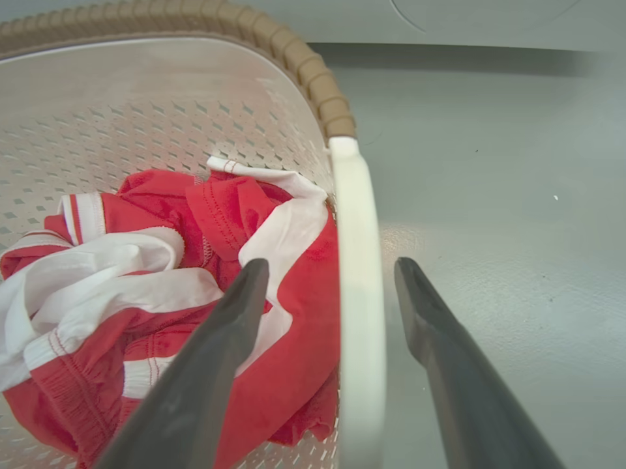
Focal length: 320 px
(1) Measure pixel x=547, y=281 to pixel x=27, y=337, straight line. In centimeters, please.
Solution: roughly 28.3 centimeters
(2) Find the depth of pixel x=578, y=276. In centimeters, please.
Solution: roughly 17.1 centimeters
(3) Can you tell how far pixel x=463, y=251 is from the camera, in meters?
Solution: roughly 0.194 meters
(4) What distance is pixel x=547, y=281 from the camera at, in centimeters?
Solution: roughly 17.6 centimeters
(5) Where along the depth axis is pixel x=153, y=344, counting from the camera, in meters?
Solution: roughly 0.171 meters
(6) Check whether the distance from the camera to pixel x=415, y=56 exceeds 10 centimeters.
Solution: yes
